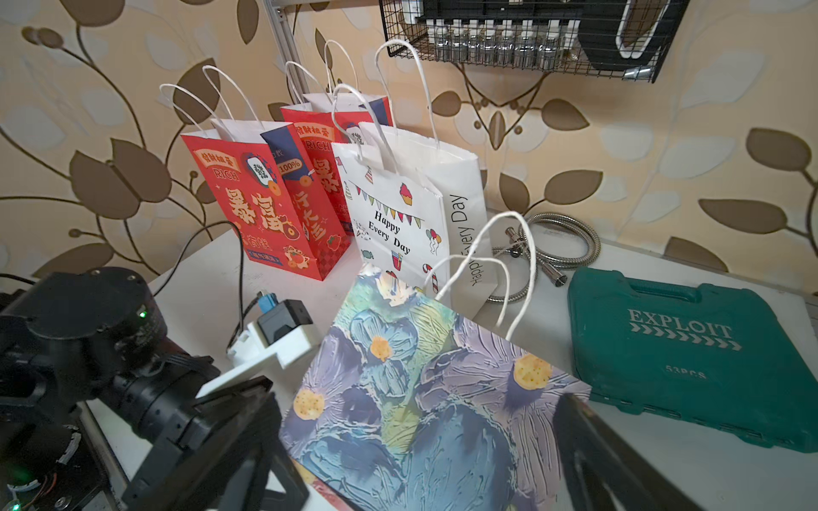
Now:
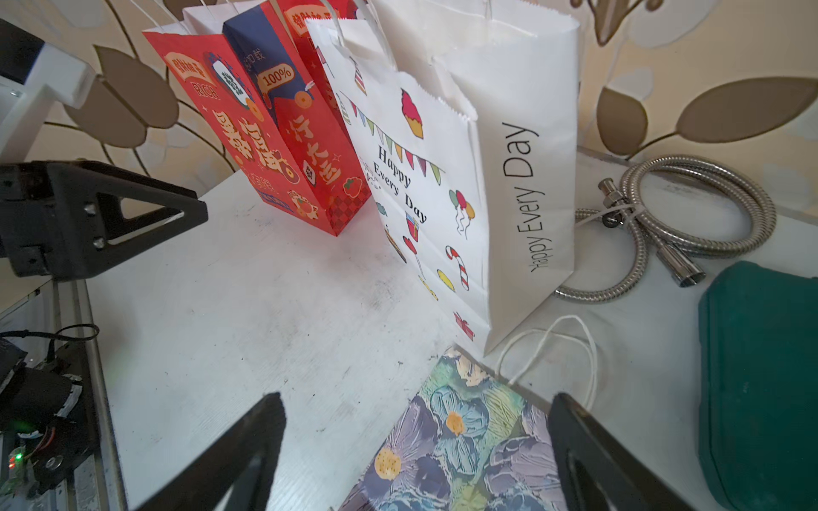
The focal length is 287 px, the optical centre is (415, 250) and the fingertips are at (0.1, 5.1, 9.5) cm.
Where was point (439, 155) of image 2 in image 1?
[421, 213]
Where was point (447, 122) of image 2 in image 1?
[428, 198]
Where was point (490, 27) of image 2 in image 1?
[438, 152]
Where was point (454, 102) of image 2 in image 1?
[429, 188]
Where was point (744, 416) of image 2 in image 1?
[585, 340]
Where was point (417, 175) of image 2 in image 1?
[405, 225]
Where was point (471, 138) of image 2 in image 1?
[440, 204]
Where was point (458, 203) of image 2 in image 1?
[431, 236]
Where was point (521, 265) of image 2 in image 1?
[466, 277]
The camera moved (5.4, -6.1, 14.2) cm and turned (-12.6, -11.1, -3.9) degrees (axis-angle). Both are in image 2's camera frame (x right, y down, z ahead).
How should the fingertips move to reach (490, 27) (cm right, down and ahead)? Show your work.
In image 1: (438, 152)
Lens distortion: small, but non-square pixels can throw off triangulation
Estimated depth ≈ 14.7 cm
Right of the camera ≈ 3.8 cm
Down from the camera ≈ -10.7 cm
From the fingertips = (right, down, depth) - fingertips = (3.8, -10.7, 14.7) - (0.1, 5.1, 9.5) = (3.7, -15.8, 5.2) cm
If I closed now, would that point be between the fingertips? no
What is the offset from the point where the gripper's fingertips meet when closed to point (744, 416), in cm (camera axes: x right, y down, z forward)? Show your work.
In image 1: (585, 340)
Lens distortion: small
With the camera's turn undone = (585, 340) rotated by (12.6, 11.1, 3.9) degrees = (654, 296)
Disparity in y = 296 - 416 = -120 px
Pixels from centre = 296 - 250 = 46 px
Depth = (focal length * move down - pixels from centre * move ahead) / disparity = (287 * (-6.1) - 46 * 14.2) / (-120) = (-1750.7 - 653.2) / (-120) = -2403.9 / (-120) = 20.0 cm
Right of the camera ≈ 23.0 cm
Down from the camera ≈ 10.9 cm
From the fingertips = (right, down, depth) - fingertips = (23.0, 10.9, 20.0) - (0.1, 5.1, 9.5) = (22.9, 5.8, 10.5) cm
If I closed now, would that point be between the fingertips? no
